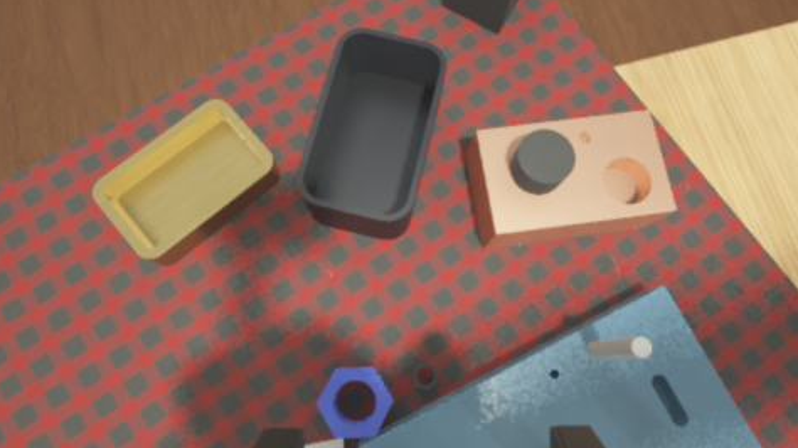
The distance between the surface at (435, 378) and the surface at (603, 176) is 0.140 m.
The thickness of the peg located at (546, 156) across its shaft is 0.028 m.
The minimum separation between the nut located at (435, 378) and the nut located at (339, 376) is 0.012 m.
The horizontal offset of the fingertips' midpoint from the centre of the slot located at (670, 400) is 0.127 m.
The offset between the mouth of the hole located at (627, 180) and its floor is 0.015 m.
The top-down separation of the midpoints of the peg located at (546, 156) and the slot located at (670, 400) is 0.129 m.
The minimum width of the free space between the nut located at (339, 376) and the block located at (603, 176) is 0.086 m.
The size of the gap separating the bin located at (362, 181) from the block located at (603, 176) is 0.022 m.
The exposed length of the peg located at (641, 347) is 0.049 m.
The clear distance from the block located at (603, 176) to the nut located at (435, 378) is 0.068 m.
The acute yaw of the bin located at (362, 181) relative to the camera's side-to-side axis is 76 deg.
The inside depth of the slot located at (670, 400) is 0.011 m.
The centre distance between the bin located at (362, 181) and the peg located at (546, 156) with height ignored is 0.085 m.
